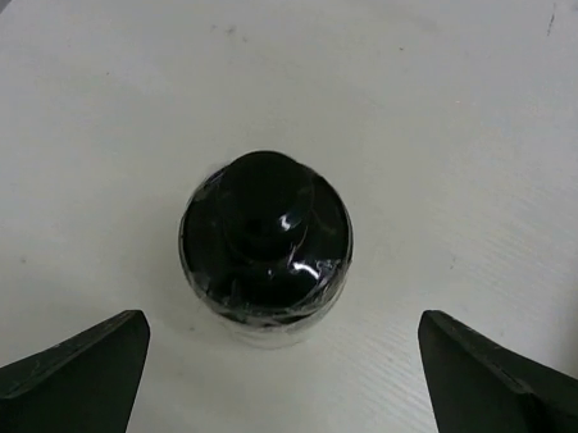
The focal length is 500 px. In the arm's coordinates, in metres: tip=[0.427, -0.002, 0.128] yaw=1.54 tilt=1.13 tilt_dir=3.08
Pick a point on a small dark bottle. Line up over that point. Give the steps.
Small dark bottle: at (264, 237)
Where the gripper would land: (280, 325)
Gap right in the image ≈ -0.006 m
Gap up in the image ≈ 0.021 m
Image right, in the arm's axes = (cos(yaw), sin(yaw)) = (cos(1.54), sin(1.54)) = (0.031, 1.000)
Image up, in the arm's axes = (-sin(yaw), cos(yaw)) = (-1.000, 0.031)
Move = gap right × image right + gap up × image up = -0.006 × (0.031, 1.000) + 0.021 × (-1.000, 0.031) = (-0.021, -0.005) m
Goal = tip + move = (0.427, -0.002) + (-0.021, -0.005) = (0.406, -0.007) m
Length of the move = √((-0.021)² + (-0.005)²) = 0.022 m
Lined up before the move (within 0.02 m)? 0.022 ≥ 0.02, so no
